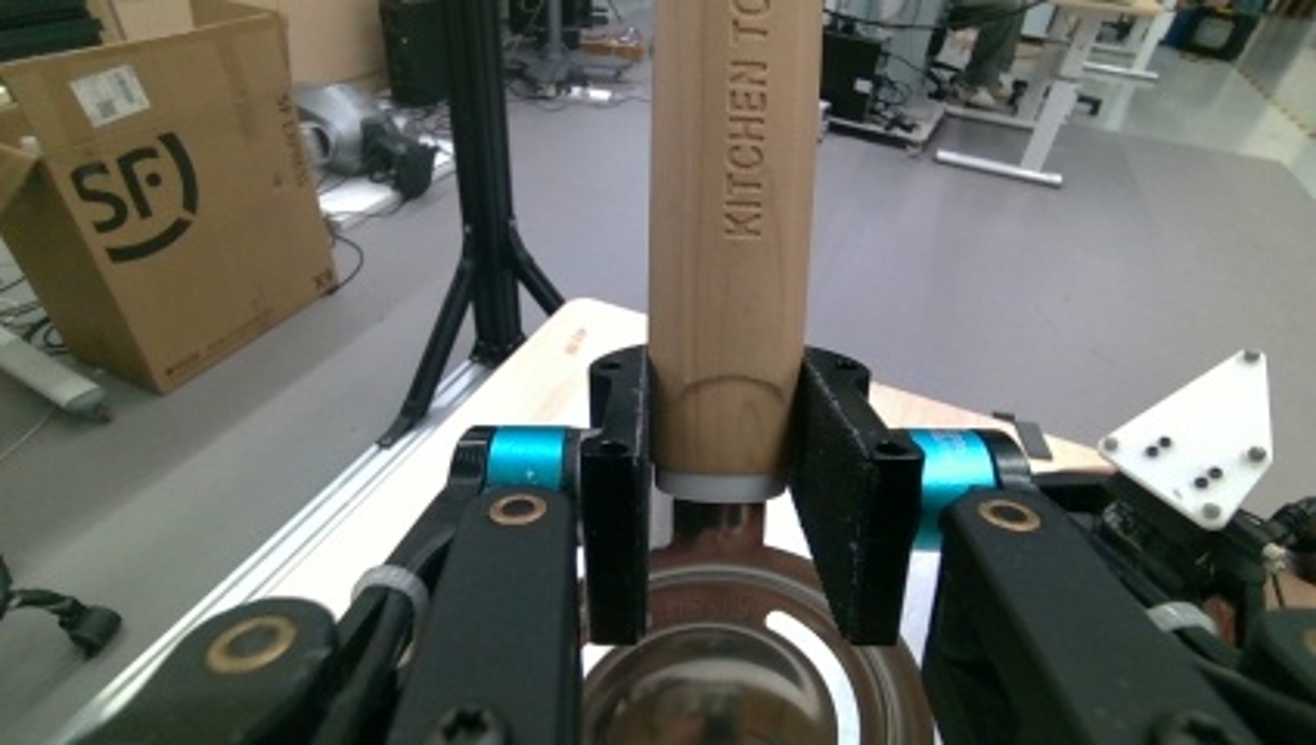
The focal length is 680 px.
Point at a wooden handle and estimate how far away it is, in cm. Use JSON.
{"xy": [737, 54], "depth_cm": 9.1}
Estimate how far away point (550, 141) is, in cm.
256.1
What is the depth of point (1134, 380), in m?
1.650
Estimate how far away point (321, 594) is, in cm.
42.3
